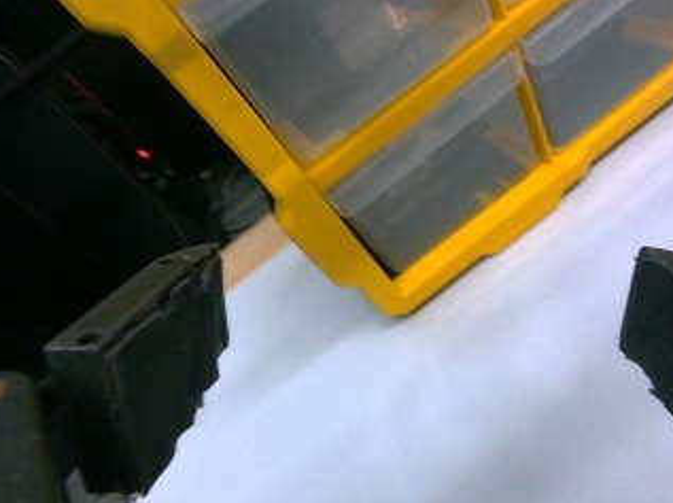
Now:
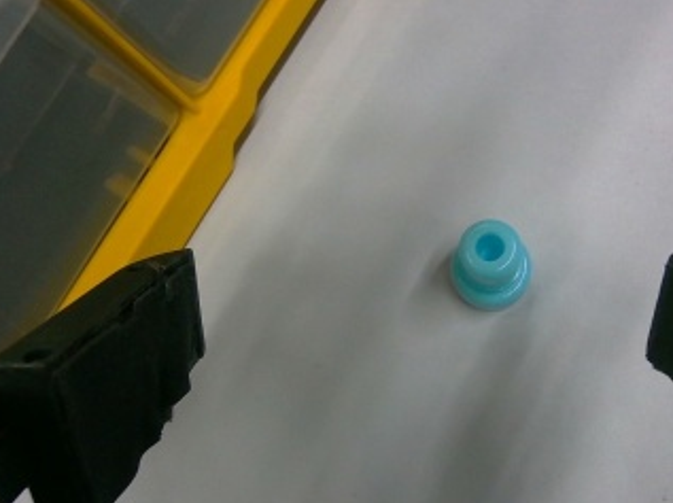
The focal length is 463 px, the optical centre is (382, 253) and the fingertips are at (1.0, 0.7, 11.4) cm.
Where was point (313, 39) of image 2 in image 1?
[641, 138]
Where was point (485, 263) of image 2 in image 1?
out of view
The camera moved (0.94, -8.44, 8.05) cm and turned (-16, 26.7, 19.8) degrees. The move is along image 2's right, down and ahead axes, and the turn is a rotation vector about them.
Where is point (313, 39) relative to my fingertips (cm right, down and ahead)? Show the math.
Match in image 1: (641, 138)
Lens distortion: small
With the camera's turn undone = (641, 138) rotated by (16, -26.7, -19.8) degrees = (346, -38)
Parallax in y = -38 - 39 = -77 px
Pixels from centre = -38 - 253 = -291 px
Depth = (focal length * move down - pixels from centre * move ahead) / parallax = (463 * (-8.44) - (-291) * 8.05) / (-77) = (-3907.72 - (-2342.55)) / (-77) = -1565.17 / (-77) = 20.3 cm
Right of the camera = (x - centre x) * depth / focal length = (313 - 382) * 20.3 / 463 = -3.0 cm
Down from the camera = (y - centre y) * depth / focal length = (39 - 253) * 20.3 / 463 = -9.4 cm
From the fingertips = (right, down, depth) - fingertips = (-3.0, -9.4, 20.3) - (1.0, 0.7, 11.4) = (-4.0, -10.1, 8.9) cm
Between the fingers? no
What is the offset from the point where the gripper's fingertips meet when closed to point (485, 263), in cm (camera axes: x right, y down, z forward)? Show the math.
Match in image 1: out of view, so can't triangulate
Depth by eye: about 13.0 cm
Right of the camera = (x - centre x) * depth / focal length = (485 - 382) * 13.0 / 463 = 2.9 cm
Down from the camera = (y - centre y) * depth / focal length = (263 - 253) * 13.0 / 463 = 0.3 cm
From the fingertips = (right, down, depth) - fingertips = (2.9, 0.3, 13.0) - (1.0, 0.7, 11.4) = (1.9, -0.4, 1.6) cm
Between the fingers? no
